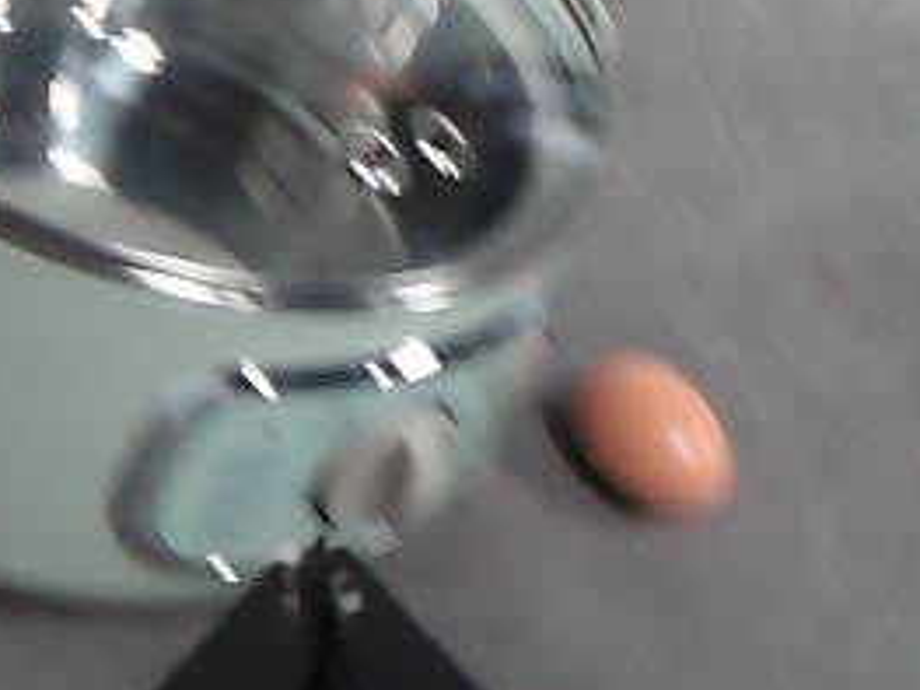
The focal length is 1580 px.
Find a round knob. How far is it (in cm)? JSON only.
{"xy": [386, 481], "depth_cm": 38.2}
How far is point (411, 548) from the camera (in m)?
0.488
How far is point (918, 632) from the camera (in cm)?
53.7
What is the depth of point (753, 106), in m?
0.754
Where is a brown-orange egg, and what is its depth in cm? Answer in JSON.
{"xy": [652, 436], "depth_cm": 52.1}
